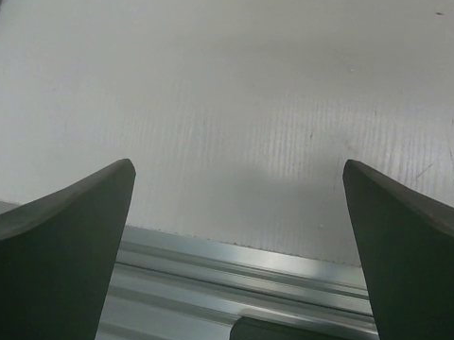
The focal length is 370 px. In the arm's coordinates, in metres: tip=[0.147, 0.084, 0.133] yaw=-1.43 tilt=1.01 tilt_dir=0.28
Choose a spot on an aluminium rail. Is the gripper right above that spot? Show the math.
Aluminium rail: at (218, 271)
Spot straight below the gripper: (275, 172)
Gap right in the image ≈ -0.044 m
Gap up in the image ≈ -0.075 m
Image right, in the arm's axes = (cos(yaw), sin(yaw)) = (cos(-1.43), sin(-1.43)) = (0.140, -0.990)
Image up, in the arm's axes = (-sin(yaw), cos(yaw)) = (0.990, 0.140)
Move = gap right × image right + gap up × image up = -0.044 × (0.140, -0.990) + (-0.075) × (0.990, 0.140) = (-0.080, 0.033) m
Goal = tip + move = (0.147, 0.084) + (-0.080, 0.033) = (0.067, 0.117) m
Distance to move = √((-0.080)² + 0.033²) = 0.087 m
Lined up (within 0.02 m)? 0.087 ≥ 0.02, so no
